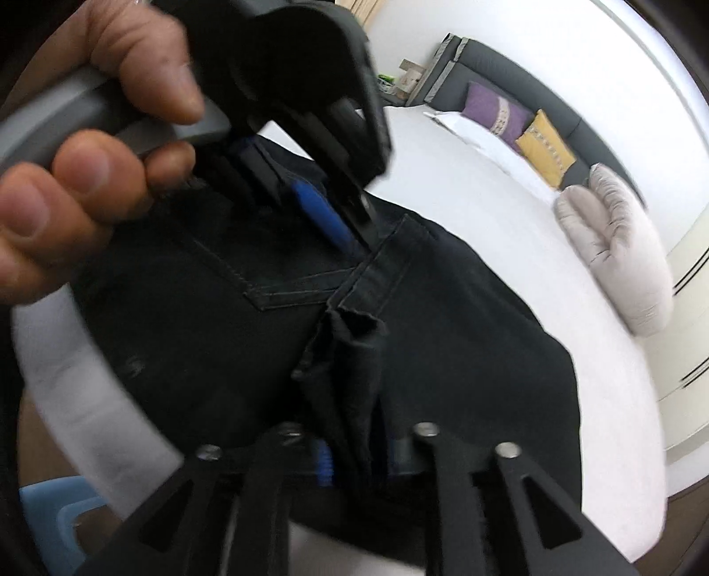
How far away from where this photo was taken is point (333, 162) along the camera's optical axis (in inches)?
5.71

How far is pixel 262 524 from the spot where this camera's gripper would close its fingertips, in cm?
9.0

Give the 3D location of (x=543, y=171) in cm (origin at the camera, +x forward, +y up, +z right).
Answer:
(122.4, 82.7, 115.9)

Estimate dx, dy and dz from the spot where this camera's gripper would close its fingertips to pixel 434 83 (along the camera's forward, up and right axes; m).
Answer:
(1.220, 1.561, 0.547)

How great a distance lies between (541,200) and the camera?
111.4 centimetres

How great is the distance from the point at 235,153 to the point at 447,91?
1.926m

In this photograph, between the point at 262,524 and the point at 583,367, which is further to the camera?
the point at 583,367

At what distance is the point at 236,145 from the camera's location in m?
0.144

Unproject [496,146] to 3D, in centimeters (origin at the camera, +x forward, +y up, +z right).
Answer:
(113.5, 86.0, 76.6)

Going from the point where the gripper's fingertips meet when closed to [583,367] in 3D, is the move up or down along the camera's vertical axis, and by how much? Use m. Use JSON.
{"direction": "down", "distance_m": 0.064}

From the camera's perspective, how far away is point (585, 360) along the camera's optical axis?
344mm

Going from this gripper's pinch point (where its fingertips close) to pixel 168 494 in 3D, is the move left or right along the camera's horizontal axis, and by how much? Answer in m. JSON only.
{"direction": "left", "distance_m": 0.049}

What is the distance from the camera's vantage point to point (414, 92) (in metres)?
1.454

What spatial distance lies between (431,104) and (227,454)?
6.726 feet

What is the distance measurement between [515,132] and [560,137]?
0.419 metres

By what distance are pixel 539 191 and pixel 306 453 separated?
5.393ft

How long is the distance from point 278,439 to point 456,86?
2.058 m

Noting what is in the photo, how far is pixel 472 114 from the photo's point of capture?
3.728ft

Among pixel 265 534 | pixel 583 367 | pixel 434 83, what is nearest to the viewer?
pixel 265 534

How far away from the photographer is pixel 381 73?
1.511m

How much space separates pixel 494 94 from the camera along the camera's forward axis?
44.99 inches

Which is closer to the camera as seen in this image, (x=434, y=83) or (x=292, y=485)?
(x=292, y=485)

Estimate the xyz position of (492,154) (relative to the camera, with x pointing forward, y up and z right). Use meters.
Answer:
(1.108, 0.775, 0.704)

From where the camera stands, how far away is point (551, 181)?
4.093 ft

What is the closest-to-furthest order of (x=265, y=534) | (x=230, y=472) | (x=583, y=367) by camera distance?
(x=265, y=534), (x=230, y=472), (x=583, y=367)

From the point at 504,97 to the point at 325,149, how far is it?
6.230 ft
